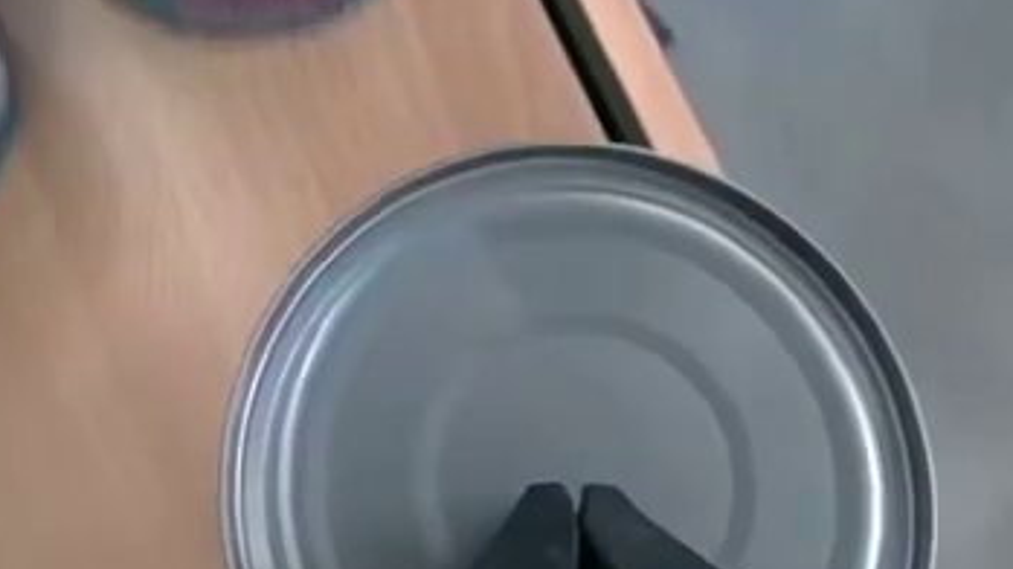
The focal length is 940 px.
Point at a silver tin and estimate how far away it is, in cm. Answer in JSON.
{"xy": [567, 320], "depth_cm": 11.7}
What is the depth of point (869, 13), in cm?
129.5
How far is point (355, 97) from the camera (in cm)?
18.6
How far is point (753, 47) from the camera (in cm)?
125.6
